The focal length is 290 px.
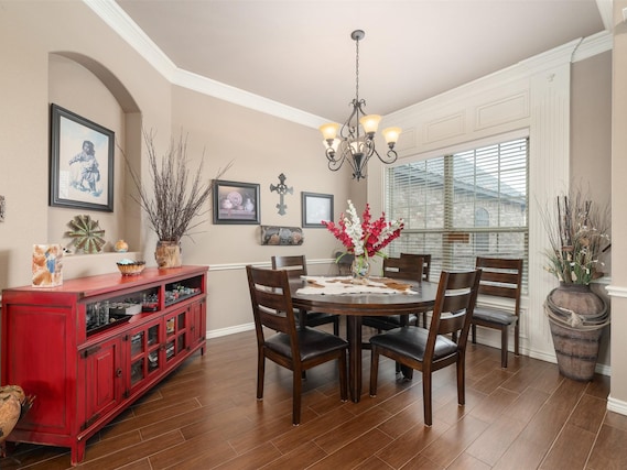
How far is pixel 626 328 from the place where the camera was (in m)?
2.20

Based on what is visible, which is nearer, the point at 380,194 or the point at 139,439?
the point at 139,439

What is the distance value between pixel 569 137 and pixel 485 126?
31.6 inches

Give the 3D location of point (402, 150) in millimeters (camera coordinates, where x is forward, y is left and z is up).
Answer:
(4343, -1282, 1229)

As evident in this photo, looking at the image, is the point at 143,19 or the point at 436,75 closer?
the point at 143,19

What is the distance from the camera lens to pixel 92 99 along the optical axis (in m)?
2.36

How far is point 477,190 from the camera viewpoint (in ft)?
12.1

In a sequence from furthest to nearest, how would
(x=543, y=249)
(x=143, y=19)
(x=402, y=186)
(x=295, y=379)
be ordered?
(x=402, y=186) > (x=543, y=249) > (x=143, y=19) > (x=295, y=379)

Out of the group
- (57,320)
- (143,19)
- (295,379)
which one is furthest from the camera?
(143,19)

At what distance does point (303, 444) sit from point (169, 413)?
3.18ft

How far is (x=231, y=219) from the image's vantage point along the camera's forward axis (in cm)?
364

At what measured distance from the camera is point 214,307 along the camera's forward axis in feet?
11.4

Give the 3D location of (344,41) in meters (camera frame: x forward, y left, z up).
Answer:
(2.77, -0.28, 1.81)

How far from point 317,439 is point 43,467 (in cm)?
147

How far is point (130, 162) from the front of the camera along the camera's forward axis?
278cm

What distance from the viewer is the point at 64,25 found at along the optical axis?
6.32ft

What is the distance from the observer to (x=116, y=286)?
1729mm

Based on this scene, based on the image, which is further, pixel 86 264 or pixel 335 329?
pixel 335 329

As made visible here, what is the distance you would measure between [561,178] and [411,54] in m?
1.92

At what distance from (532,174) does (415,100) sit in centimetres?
172

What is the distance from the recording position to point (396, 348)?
2092mm

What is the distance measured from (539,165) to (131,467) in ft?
13.6

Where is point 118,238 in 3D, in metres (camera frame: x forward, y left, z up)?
(2.69, 1.84, -0.03)
